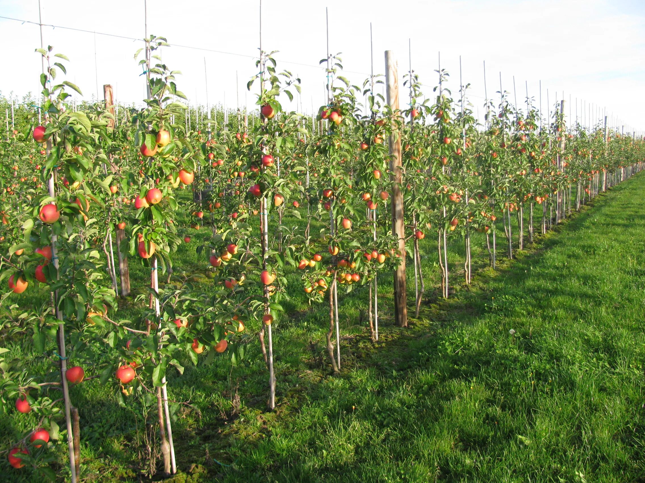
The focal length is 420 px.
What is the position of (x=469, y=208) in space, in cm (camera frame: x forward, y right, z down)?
(702, 247, -56)

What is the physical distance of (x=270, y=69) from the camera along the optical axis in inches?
128

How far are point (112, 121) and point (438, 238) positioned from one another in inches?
226

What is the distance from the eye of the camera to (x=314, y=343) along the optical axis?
488 centimetres

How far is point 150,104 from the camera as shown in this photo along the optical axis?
8.00 ft

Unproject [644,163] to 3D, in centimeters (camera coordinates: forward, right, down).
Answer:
(3850, 2965, -719)

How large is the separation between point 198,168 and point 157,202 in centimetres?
923

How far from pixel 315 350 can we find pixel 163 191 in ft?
9.29

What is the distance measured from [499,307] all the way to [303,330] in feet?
8.24

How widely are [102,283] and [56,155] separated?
510 centimetres

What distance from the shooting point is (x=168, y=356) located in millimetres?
2537

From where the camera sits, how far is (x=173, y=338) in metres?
2.67

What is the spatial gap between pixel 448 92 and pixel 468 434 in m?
4.87

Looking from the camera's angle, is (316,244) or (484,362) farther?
(316,244)

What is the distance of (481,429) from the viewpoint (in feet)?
9.63

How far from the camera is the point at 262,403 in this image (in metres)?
3.77

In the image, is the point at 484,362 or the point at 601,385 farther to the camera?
the point at 484,362

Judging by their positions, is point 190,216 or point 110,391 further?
point 190,216

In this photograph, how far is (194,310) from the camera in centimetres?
266

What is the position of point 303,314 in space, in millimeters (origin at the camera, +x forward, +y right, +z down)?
(5895, -271, 1036)

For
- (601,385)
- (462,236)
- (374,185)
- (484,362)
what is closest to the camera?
(601,385)

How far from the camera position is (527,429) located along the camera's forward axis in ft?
9.29

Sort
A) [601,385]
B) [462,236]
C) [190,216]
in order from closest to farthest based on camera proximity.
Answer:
[601,385], [462,236], [190,216]
